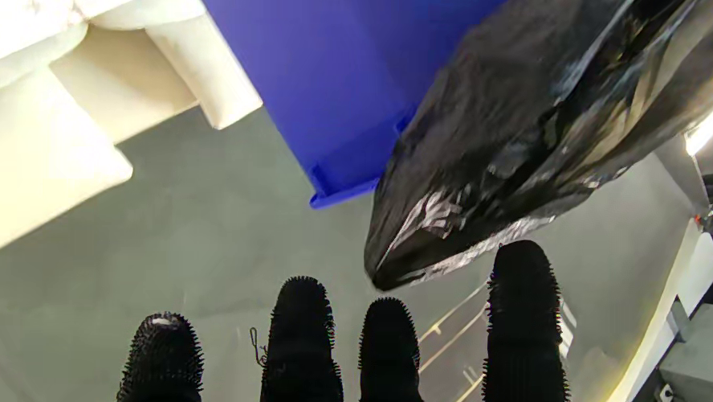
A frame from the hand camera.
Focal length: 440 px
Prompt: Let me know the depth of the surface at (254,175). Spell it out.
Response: Six hundred thirty-seven millimetres

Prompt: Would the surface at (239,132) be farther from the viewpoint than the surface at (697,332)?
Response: No

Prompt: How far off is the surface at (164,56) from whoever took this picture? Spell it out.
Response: Six hundred ten millimetres

